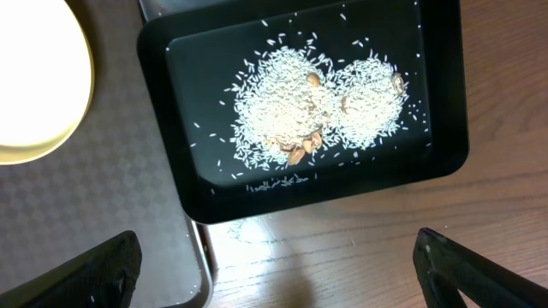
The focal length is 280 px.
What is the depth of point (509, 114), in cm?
29.1
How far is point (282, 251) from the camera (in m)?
0.32
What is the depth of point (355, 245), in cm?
31.6
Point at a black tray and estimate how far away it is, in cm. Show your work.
Pixel: (198, 78)
Edges: (155, 113), (464, 93)
Size in the image = √((464 - 155)² + (113 - 93)²) = 310 px
Actual size ≈ 28.2 cm
Depth = focal length × actual size / size in the image = 280 × 28.2 / 310 = 25.5 cm
